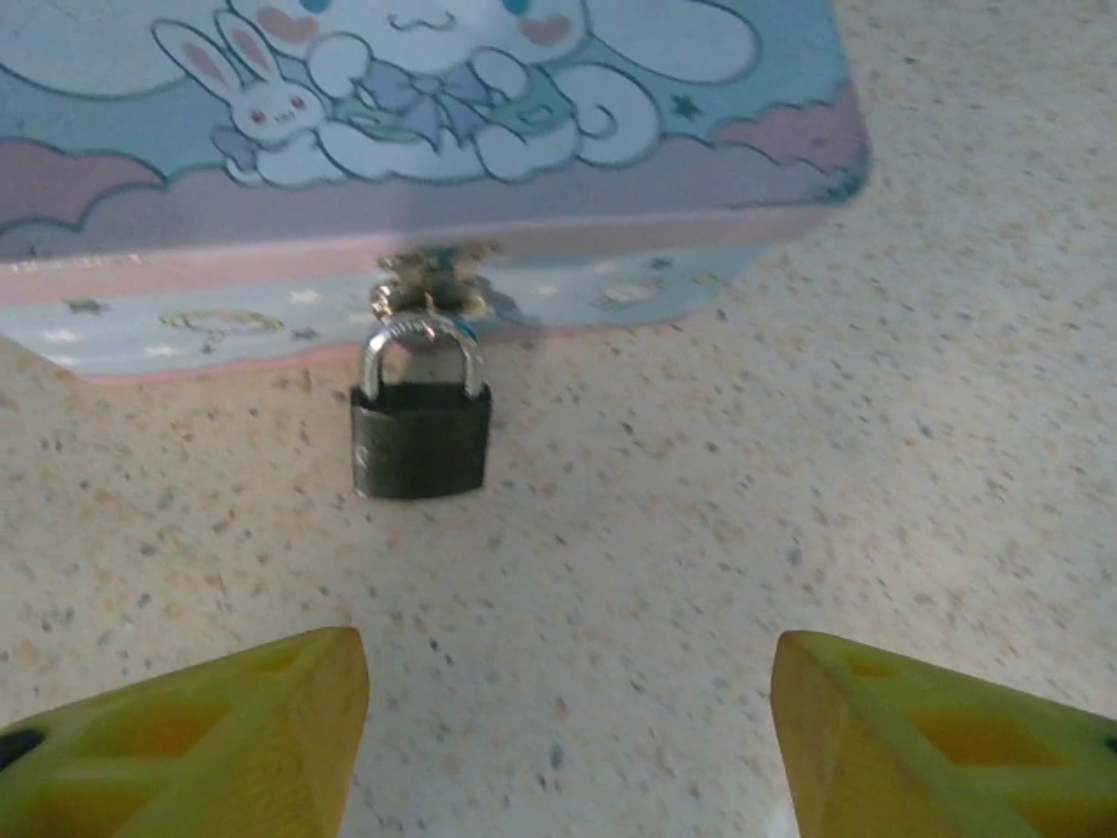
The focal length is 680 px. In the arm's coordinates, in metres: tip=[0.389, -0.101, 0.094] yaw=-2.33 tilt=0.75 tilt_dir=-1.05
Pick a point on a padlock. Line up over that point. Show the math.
Padlock: at (419, 428)
Where the gripper would land: (483, 628)
Error right in the picture: about -0.020 m
Error up in the picture: about 0.044 m
Picture right, in the arm's axes = (cos(yaw), sin(yaw)) = (cos(-2.33), sin(-2.33)) = (-0.688, -0.725)
Picture up, in the arm's axes = (-sin(yaw), cos(yaw)) = (0.725, -0.688)
Move = error right * picture right + error up * picture up = -0.020 * (-0.688, -0.725) + 0.044 * (0.725, -0.688) = (0.046, -0.016) m
Target = tip + move = (0.389, -0.101) + (0.046, -0.016) = (0.435, -0.117) m
Distance to move = sqrt(0.046^2 + (-0.016)^2) = 0.049 m
Lined up already (within 0.02 m)? 0.049 >= 0.02, so no
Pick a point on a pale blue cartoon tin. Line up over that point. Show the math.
Pale blue cartoon tin: at (437, 140)
Where the gripper would land: (483, 628)
Error right in the picture: about -0.022 m
Error up in the picture: about 0.083 m
Picture right, in the arm's axes = (cos(yaw), sin(yaw)) = (cos(-2.33), sin(-2.33)) = (-0.688, -0.725)
Picture up, in the arm's axes = (-sin(yaw), cos(yaw)) = (0.725, -0.688)
Move = error right * picture right + error up * picture up = -0.022 * (-0.688, -0.725) + 0.083 * (0.725, -0.688) = (0.075, -0.041) m
Target = tip + move = (0.389, -0.101) + (0.075, -0.041) = (0.464, -0.142) m
Distance to move = sqrt(0.075^2 + (-0.041)^2) = 0.085 m
Lined up already (within 0.02 m)? 0.085 >= 0.02, so no
